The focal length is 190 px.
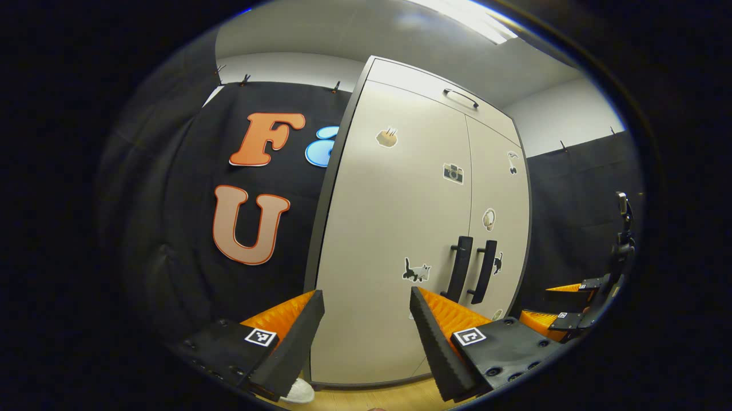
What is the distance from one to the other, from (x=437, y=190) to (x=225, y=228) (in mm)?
726

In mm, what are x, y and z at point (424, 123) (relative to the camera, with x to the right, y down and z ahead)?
(122, -198, 325)

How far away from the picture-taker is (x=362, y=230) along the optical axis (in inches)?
10.40

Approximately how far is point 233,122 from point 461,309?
39.38 inches

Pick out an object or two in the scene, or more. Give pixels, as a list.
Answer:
- ceiling strip (469, 14)

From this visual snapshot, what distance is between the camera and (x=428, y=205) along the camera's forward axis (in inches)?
11.56

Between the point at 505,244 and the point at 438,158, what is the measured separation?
274 millimetres

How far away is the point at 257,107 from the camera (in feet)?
2.135

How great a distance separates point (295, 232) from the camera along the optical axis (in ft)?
2.056

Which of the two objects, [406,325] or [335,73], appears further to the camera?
[335,73]

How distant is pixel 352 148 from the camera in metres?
0.279

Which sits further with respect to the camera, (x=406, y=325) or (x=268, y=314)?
(x=406, y=325)

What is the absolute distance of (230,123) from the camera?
1.935ft

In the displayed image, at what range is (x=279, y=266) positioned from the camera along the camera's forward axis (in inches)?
23.66

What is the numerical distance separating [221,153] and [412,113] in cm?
75.1

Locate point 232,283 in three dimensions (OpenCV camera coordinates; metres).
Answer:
(-0.544, 0.353, 0.543)

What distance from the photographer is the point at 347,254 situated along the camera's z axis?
254 millimetres

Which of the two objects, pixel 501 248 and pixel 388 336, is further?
pixel 501 248
